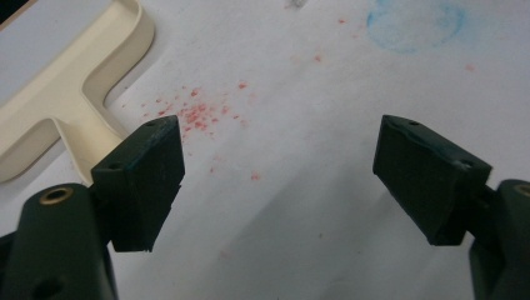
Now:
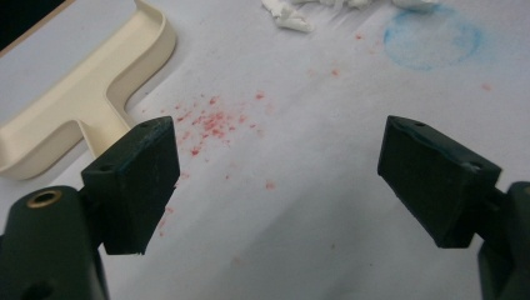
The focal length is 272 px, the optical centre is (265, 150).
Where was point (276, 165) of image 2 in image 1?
[261, 156]
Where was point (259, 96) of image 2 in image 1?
[241, 86]
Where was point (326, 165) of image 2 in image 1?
[312, 154]
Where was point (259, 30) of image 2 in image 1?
[240, 18]
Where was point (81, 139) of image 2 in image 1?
[59, 138]
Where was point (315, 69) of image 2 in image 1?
[298, 55]
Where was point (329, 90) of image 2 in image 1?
[313, 77]
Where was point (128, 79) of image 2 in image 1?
[105, 73]
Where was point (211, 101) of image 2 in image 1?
[193, 93]
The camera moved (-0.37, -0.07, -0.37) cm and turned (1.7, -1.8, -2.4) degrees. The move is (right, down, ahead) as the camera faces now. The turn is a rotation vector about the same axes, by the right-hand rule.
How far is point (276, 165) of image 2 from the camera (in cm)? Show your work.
Match in image 1: (261, 156)
Lens distortion: small
Corrected for the turn = (261, 156) rotated by (-1.7, 1.8, 2.4) degrees = (269, 164)
Parallax in x = 269 − 276 = -7 px, too small to triangulate
Estimated depth ≈ 13.9 cm
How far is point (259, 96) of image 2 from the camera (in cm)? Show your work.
Match in image 1: (241, 86)
Lens distortion: small
Corrected for the turn = (241, 86) rotated by (-1.7, 1.8, 2.4) degrees = (252, 94)
Parallax in x = 252 − 259 = -7 px, too small to triangulate
Estimated depth ≈ 16.5 cm
